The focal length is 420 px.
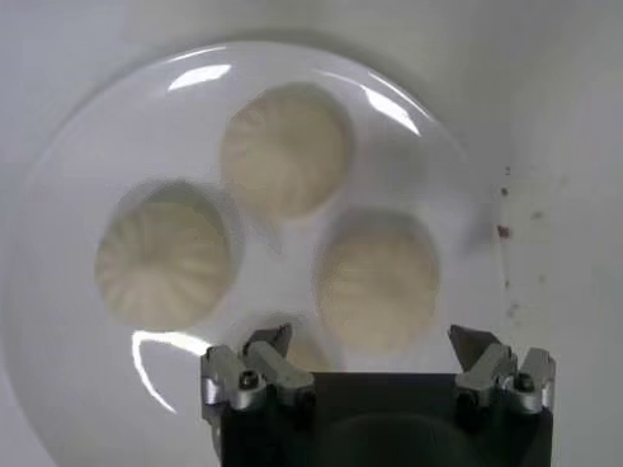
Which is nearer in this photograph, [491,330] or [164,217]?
[164,217]

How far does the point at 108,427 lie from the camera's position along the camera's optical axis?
27.5 centimetres

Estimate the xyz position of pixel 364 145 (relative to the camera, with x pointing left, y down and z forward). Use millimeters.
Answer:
(-36, -59, 276)

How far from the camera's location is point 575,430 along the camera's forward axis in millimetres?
288

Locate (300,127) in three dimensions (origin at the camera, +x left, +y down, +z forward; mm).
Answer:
(7, -69, 273)

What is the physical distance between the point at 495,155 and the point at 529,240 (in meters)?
0.067

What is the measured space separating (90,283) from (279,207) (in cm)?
12.8

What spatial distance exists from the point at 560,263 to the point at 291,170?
0.207m

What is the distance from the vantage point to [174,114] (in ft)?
0.879

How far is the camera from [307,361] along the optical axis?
0.280 m

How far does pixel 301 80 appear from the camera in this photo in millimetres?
262

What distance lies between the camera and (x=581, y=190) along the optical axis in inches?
11.39

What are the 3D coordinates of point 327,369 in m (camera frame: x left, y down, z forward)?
(-0.012, 0.092, 0.281)

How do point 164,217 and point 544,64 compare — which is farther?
point 544,64

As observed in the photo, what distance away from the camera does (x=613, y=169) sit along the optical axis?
290mm

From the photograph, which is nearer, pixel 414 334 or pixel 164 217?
pixel 164 217

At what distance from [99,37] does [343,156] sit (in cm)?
17.6

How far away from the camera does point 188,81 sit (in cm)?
26.2

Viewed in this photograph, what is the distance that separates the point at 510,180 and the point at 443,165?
0.058m

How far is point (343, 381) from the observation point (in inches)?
6.29

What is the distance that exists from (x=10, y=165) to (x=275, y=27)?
0.193 meters
